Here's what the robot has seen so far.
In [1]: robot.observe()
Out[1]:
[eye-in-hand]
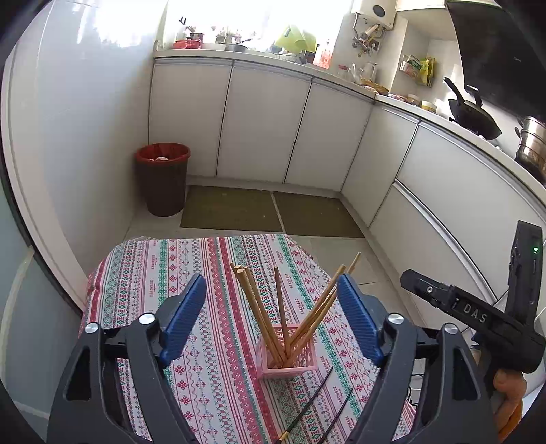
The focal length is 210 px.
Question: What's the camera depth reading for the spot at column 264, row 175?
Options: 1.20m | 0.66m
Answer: 1.20m

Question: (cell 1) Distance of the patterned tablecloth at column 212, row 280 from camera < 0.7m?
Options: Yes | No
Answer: Yes

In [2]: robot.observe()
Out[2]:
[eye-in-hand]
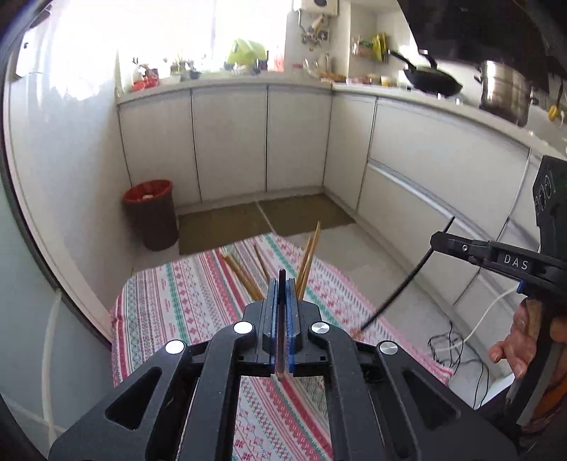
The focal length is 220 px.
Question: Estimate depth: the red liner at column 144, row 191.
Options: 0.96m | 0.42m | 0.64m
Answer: 0.96m

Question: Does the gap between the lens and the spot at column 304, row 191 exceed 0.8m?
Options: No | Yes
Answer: Yes

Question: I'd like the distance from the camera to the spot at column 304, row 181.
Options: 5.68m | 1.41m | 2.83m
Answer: 1.41m

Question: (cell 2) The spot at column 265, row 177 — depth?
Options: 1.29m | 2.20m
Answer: 1.29m

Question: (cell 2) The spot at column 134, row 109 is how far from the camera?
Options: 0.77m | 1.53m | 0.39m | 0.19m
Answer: 0.77m

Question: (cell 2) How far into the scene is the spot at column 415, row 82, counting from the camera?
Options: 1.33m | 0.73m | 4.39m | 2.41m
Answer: 0.73m

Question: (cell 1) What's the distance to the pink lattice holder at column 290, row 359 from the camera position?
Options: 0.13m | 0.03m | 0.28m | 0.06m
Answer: 0.28m

